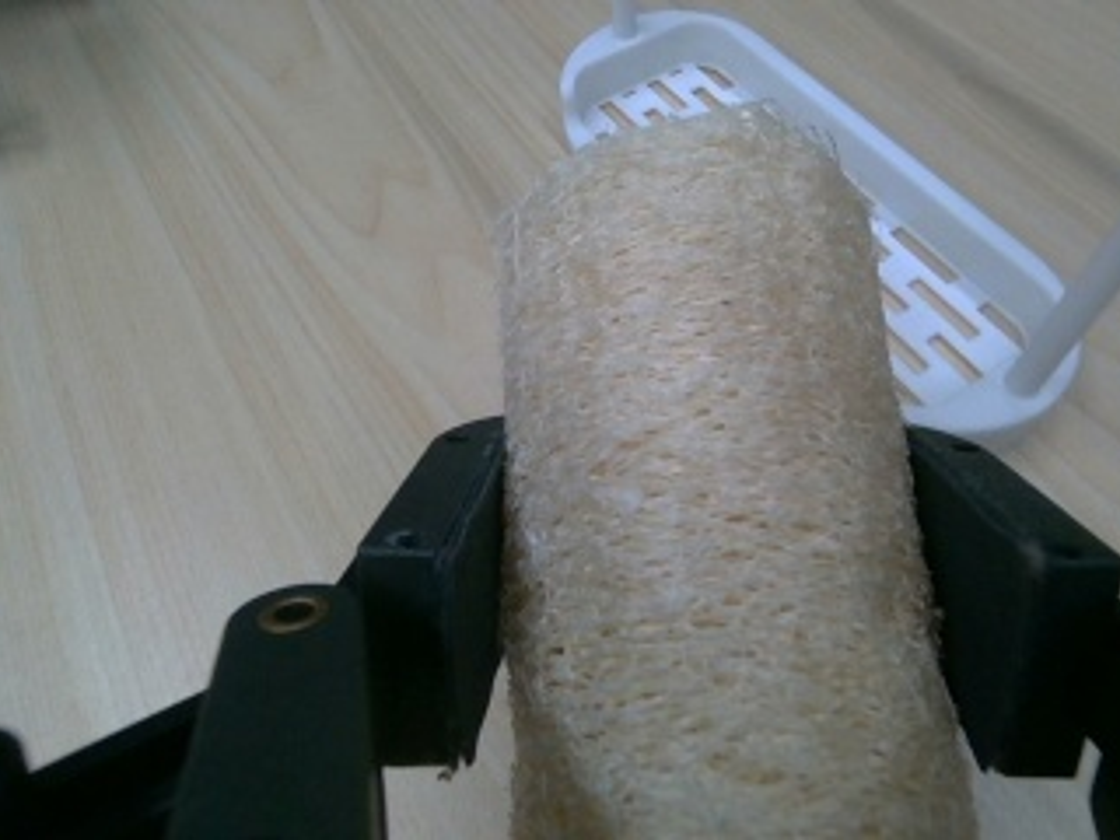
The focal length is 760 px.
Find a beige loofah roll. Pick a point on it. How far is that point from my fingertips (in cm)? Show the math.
Where the fingertips would meet: at (685, 464), depth ~ 11.2 cm
Beige loofah roll: at (708, 491), depth ~ 7.1 cm
Ahead = object depth - fingertip depth = 7.1 - 11.2 = -4.1 cm
Right of the fingertips ~ -0.1 cm
Down from the fingertips ~ 0.0 cm
Total distance = sqrt(ahead**2 + right**2 + down**2) = sqrt((-4.1)**2 + (-0.1)**2 + 0.0**2) = 4.1 cm
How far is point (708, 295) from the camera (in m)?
0.079
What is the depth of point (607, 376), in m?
0.078
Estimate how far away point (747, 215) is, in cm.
8.3
